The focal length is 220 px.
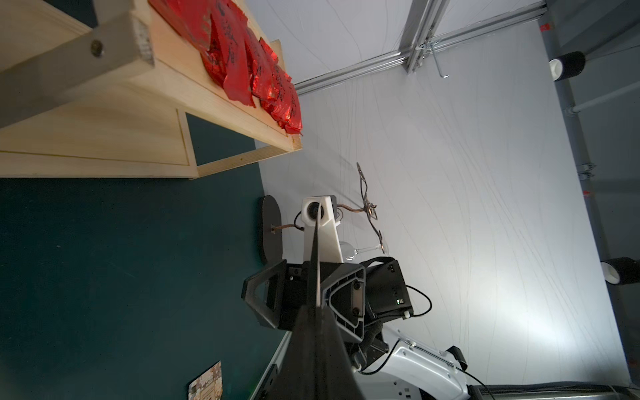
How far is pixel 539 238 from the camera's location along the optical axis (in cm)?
66.2

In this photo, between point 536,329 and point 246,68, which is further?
point 536,329

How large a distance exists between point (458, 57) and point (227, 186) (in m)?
0.789

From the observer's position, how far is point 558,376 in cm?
65.0

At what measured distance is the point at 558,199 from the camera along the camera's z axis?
0.655 metres

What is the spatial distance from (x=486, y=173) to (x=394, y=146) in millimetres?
287

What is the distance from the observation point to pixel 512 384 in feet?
2.204

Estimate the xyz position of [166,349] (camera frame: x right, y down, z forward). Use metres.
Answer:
(-0.213, 0.208, 0.318)

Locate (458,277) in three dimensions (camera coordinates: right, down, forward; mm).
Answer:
(446, 247, 701)

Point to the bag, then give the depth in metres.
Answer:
[263, 75], 0.240 metres

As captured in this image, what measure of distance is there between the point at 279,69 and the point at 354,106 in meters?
0.517

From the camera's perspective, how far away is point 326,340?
74mm

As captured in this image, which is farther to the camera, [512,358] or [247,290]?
[512,358]

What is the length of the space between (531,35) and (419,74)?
329mm

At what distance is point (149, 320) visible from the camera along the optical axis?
303mm

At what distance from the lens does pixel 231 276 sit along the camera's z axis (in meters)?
0.498

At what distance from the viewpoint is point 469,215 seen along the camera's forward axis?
0.698 metres

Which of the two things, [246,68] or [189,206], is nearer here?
[246,68]
